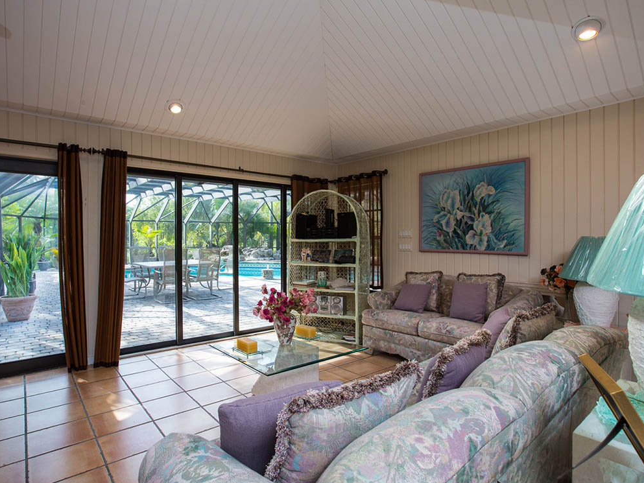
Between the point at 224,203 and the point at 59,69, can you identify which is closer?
the point at 59,69

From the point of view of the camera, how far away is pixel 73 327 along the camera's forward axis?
147 inches

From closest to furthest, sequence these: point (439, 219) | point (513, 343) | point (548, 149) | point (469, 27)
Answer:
point (513, 343), point (469, 27), point (548, 149), point (439, 219)

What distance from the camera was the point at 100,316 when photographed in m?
3.90

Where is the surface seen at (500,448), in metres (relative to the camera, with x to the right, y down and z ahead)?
(0.49, 0.57, 1.04)

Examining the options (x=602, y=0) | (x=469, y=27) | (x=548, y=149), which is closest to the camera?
(x=602, y=0)

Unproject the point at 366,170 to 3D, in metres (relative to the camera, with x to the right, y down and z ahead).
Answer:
(0.67, -1.06, 5.66)

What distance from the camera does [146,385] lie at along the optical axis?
11.2 ft

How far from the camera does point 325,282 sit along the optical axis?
5064 mm

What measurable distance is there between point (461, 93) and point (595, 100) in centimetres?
114

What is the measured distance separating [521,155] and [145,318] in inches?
181

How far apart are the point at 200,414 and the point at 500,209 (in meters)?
3.59

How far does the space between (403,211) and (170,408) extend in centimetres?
359

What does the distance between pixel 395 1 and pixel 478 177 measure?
216 centimetres

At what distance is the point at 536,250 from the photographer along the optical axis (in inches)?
154

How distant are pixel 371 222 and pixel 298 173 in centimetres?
132

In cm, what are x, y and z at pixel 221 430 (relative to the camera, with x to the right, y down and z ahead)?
(-31, 59, 116)

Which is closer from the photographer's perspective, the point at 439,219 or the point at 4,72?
the point at 4,72

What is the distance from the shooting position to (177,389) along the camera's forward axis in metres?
3.32

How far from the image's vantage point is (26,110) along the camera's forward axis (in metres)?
3.55

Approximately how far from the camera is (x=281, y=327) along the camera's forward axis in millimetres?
3076

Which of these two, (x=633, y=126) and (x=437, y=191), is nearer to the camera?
(x=633, y=126)

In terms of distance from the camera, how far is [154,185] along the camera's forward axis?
174 inches
